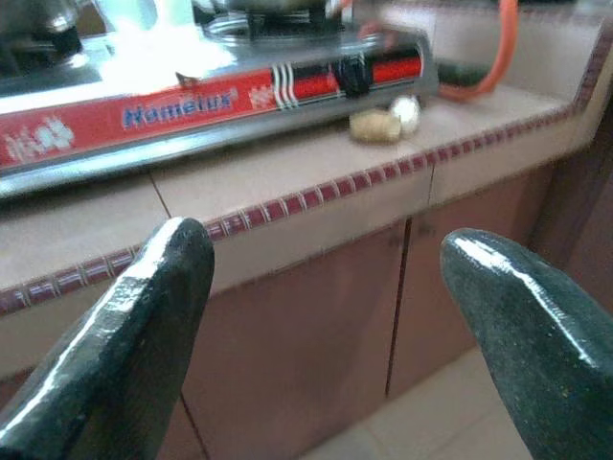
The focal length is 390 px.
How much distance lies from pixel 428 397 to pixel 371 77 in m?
0.729

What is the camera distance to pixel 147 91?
14.93 inches

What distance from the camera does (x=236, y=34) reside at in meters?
0.557

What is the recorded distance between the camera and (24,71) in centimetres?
39.5

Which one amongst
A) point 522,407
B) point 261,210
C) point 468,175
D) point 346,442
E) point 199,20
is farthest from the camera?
point 346,442

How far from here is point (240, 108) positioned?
16.61 inches

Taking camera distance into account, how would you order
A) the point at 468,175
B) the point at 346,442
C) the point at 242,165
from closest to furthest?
the point at 242,165, the point at 468,175, the point at 346,442

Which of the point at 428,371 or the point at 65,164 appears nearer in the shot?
the point at 65,164

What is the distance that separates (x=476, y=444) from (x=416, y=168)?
0.687m

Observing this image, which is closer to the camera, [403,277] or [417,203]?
[417,203]

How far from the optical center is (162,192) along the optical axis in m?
0.378

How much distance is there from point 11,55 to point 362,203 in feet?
1.261

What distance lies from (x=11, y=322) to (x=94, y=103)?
0.203 m

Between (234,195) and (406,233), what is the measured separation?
0.283 m

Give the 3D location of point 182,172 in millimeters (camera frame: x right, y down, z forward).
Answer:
(-135, -59, 411)

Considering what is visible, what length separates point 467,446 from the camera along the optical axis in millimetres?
810

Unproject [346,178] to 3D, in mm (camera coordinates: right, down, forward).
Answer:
(37, -51, 399)

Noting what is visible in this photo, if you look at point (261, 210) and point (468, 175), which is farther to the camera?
point (468, 175)

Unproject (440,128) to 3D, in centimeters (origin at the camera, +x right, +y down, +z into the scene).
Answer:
(16.8, -12.9, 50.1)

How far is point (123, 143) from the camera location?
376 mm

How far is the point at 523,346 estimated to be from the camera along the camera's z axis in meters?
0.070

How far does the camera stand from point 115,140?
373 mm

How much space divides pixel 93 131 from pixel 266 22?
0.309 m
